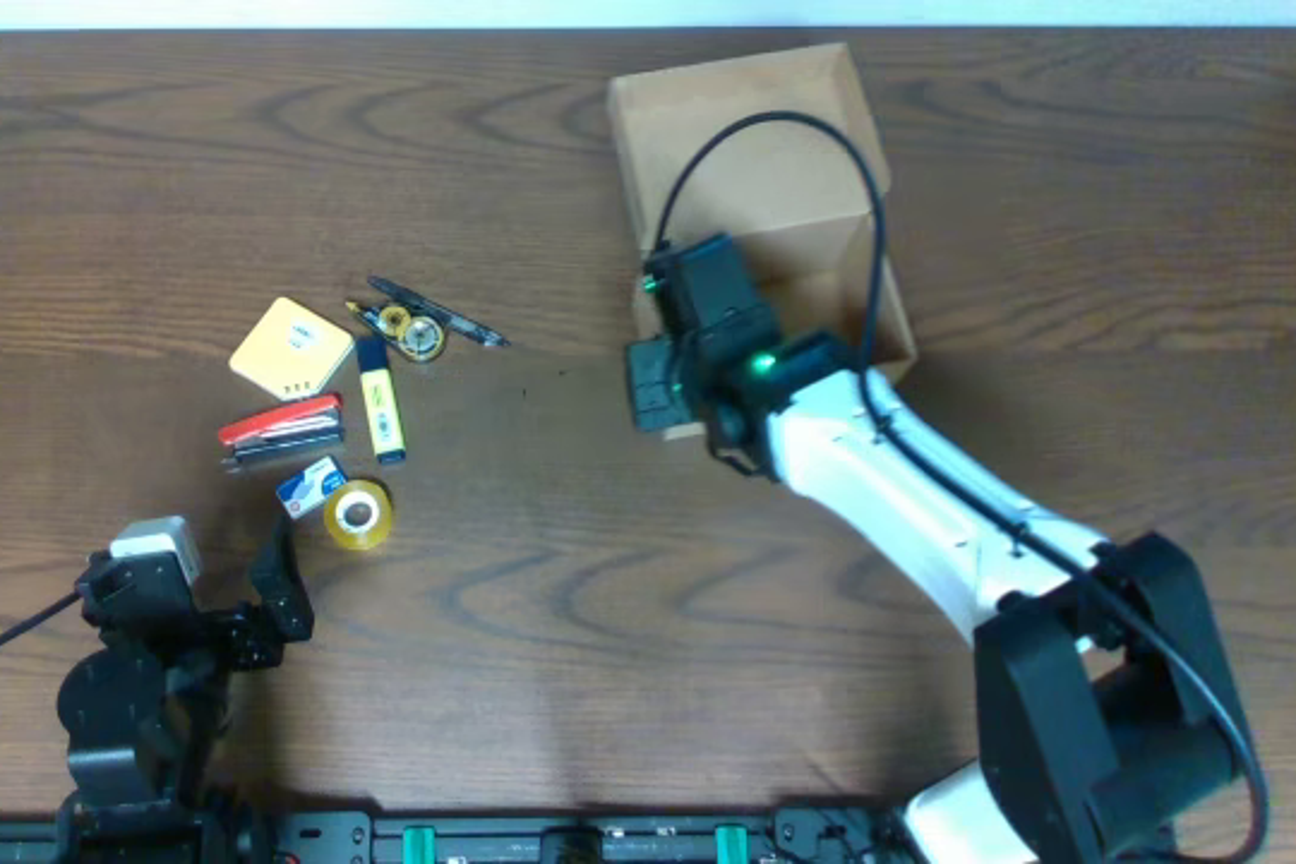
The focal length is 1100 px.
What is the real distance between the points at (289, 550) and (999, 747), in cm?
47.5
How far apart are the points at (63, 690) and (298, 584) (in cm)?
19.1
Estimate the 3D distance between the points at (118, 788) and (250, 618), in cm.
13.5
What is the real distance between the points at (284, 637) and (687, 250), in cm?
37.0
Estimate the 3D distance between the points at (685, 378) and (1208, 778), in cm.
38.1
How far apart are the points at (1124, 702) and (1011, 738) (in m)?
0.055
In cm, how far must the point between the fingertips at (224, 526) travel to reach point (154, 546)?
4.9
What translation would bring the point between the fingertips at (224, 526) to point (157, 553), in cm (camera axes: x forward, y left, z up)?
-0.1, 4.8, -1.9
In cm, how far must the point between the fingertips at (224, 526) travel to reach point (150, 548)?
5.2
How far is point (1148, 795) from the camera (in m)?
0.448
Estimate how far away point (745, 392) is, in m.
0.600
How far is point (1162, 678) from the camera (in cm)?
47.0
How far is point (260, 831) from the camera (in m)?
0.728
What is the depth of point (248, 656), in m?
0.722
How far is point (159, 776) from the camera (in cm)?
60.5
